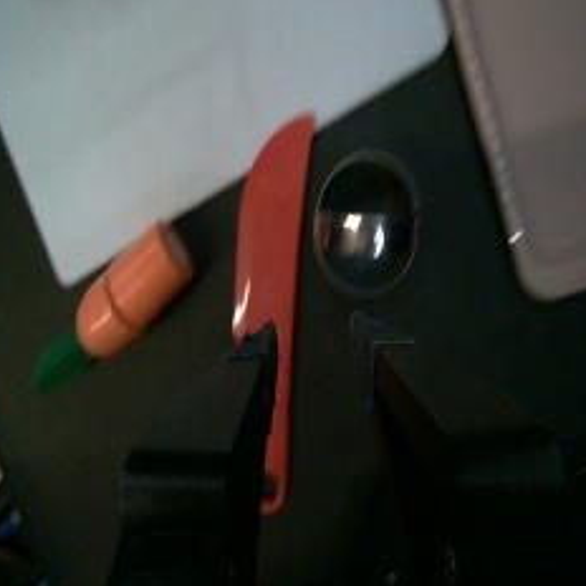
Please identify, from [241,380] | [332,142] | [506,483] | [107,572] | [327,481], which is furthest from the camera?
[107,572]

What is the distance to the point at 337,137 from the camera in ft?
0.753

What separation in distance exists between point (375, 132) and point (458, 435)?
17.6 cm

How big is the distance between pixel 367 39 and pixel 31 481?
332mm

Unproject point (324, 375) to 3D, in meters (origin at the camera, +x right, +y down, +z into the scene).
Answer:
(0.020, 0.039, 0.253)

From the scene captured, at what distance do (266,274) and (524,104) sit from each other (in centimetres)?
16.0

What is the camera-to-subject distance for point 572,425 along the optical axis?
236 millimetres

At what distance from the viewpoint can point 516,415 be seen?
7.8 cm

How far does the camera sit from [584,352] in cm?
22.8

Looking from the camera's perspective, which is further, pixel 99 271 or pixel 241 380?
pixel 99 271

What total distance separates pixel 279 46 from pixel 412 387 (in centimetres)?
18.5

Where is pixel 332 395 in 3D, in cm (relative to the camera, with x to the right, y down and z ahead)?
(2.5, 4.9, 25.5)

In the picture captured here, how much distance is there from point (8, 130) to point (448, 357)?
0.303 metres

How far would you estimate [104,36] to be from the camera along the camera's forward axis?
0.783 feet

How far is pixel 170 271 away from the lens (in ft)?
0.712

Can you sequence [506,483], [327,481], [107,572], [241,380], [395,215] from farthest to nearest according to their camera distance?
[107,572] > [327,481] > [395,215] > [241,380] > [506,483]

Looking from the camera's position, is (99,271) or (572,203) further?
(99,271)

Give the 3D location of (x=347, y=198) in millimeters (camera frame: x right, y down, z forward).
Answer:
(28, -37, 207)

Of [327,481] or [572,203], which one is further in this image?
[327,481]

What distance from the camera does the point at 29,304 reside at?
0.277 metres

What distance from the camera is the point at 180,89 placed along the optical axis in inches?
9.36

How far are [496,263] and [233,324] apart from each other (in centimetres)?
16.0

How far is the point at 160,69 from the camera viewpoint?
0.779 feet
